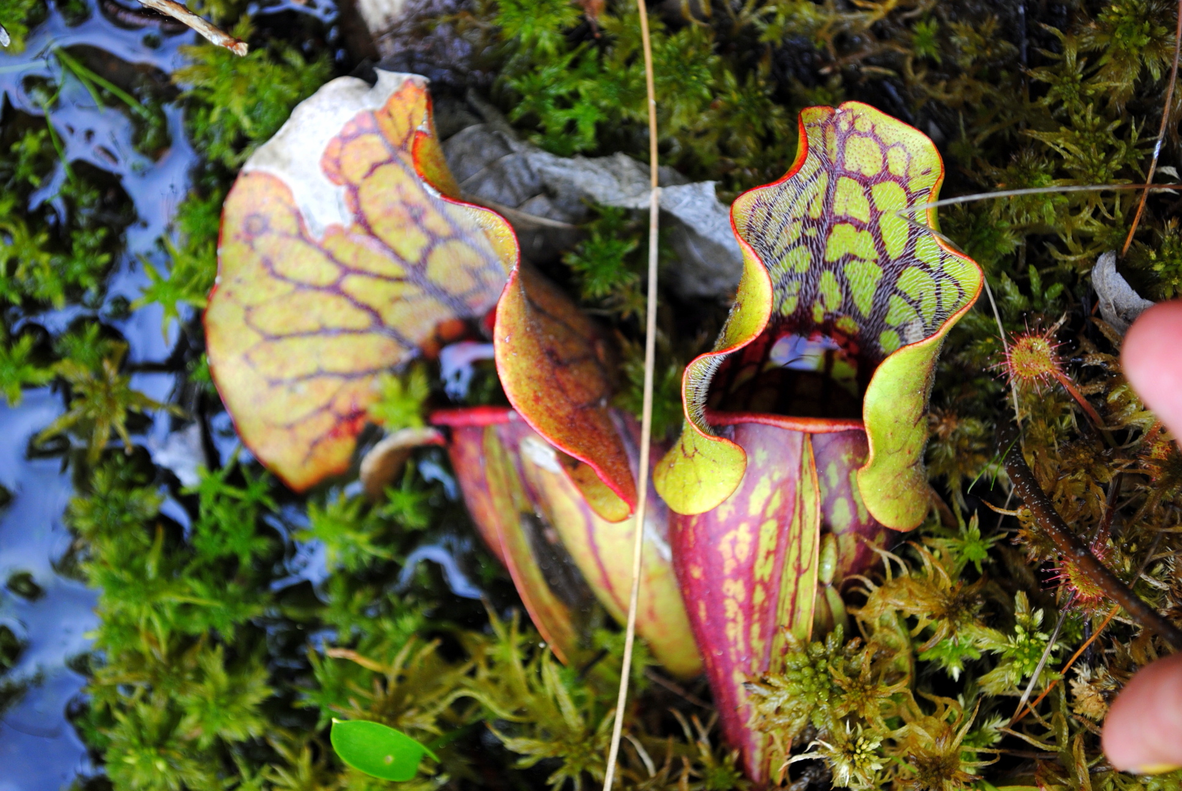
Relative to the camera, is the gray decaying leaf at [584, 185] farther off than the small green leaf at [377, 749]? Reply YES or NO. YES.
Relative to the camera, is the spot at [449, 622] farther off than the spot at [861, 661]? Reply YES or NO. YES.
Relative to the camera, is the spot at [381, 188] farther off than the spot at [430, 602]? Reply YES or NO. NO.
